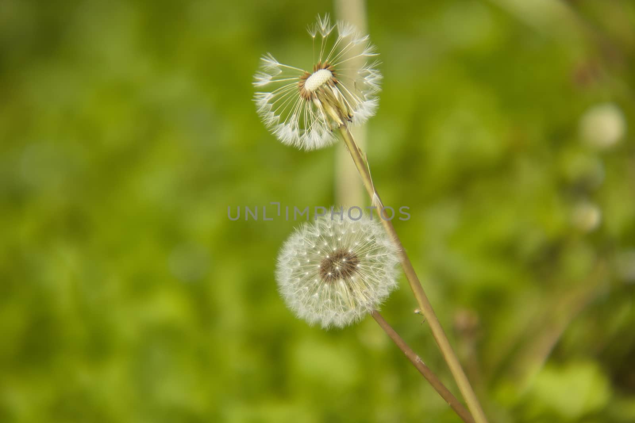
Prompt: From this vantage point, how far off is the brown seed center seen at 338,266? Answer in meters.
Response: about 0.20 m

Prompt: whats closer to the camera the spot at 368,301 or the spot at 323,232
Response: the spot at 368,301

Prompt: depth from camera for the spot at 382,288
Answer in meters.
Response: about 0.19 m

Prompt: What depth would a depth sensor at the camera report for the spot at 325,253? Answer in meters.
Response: about 0.21 m

